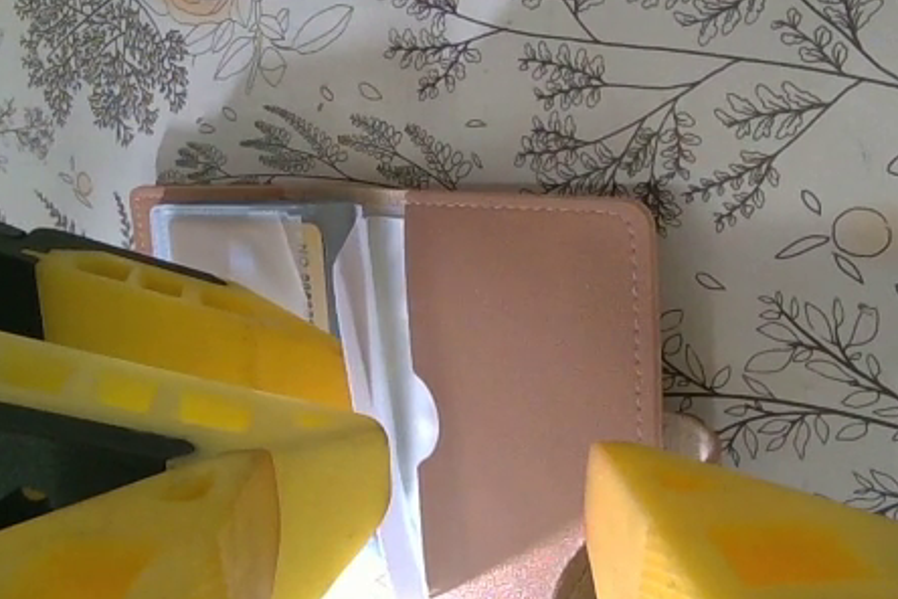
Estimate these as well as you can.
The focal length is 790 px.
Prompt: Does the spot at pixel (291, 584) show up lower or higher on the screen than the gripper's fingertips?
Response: The spot at pixel (291, 584) is lower in the image.

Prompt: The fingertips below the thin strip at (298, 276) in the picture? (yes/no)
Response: Yes.

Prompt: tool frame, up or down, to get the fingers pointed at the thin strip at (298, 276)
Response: The gripper should go down.

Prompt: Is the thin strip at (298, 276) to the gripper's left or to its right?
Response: Going by the photo, left.

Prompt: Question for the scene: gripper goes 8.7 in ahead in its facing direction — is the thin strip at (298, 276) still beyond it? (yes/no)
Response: no

